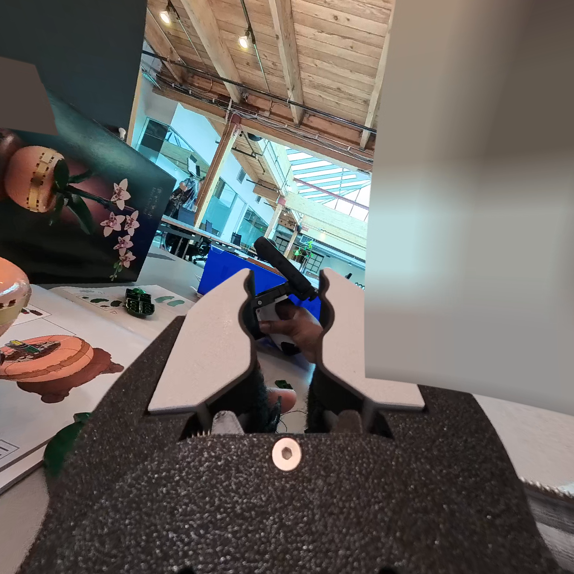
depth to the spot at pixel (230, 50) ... 146.7 inches.
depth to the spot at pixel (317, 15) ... 104.9 inches.
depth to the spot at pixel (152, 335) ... 10.5 inches.
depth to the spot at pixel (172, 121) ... 190.1 inches.
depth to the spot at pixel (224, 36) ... 138.9 inches.
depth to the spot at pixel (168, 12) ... 132.6 inches.
